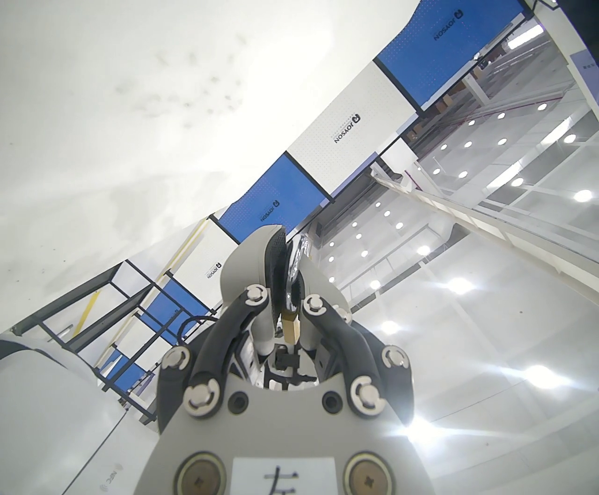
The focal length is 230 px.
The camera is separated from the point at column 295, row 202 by 128.7 in.
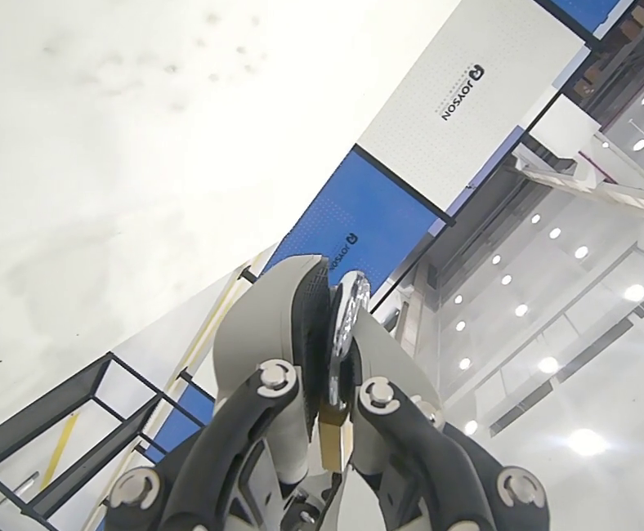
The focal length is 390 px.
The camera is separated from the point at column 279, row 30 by 8.1 in.
